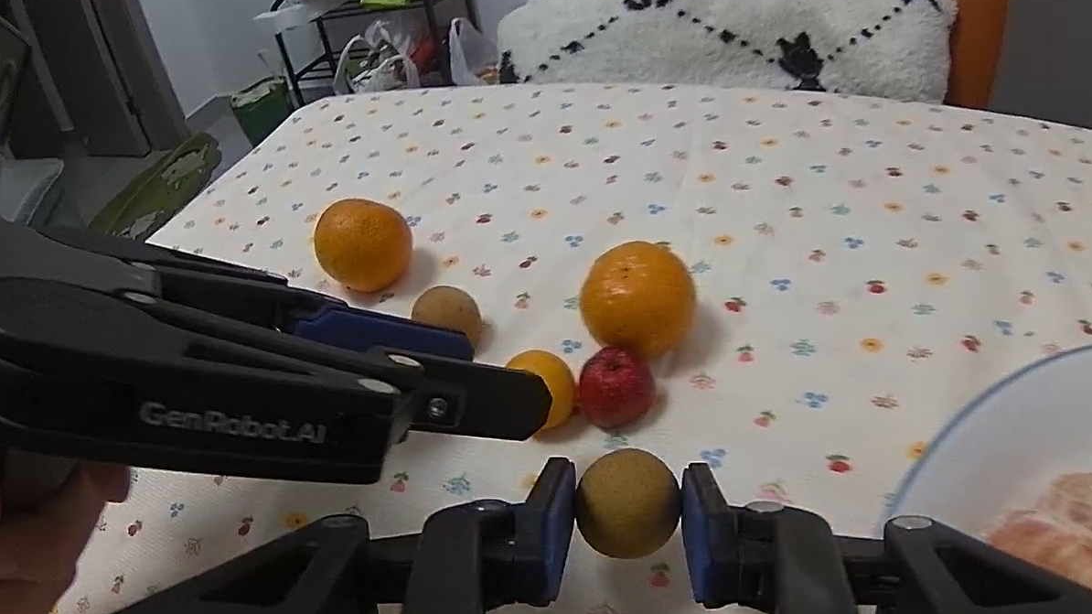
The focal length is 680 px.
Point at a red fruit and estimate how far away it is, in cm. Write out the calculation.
Position in the image: (615, 384)
Edges: (586, 417), (642, 360)
Size in pixels = sqrt((642 - 586)^2 + (417 - 360)^2) = 80 px
True size: about 2.5 cm
Depth = focal length * true size / size in pixels = 680 * 2.5 / 80 = 21.2 cm
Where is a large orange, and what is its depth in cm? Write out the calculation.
Position in the image: (637, 301)
Edges: (585, 279), (693, 316)
Size in pixels = sqrt((693 - 585)^2 + (316 - 279)^2) = 114 px
True size: about 3.8 cm
Depth = focal length * true size / size in pixels = 680 * 3.8 / 114 = 22.7 cm
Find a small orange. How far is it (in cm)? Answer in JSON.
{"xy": [362, 240], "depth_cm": 26.1}
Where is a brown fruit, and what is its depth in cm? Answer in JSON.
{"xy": [626, 503], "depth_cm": 12.4}
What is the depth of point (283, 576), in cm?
7.5
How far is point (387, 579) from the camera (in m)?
0.085
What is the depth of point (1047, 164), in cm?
30.9
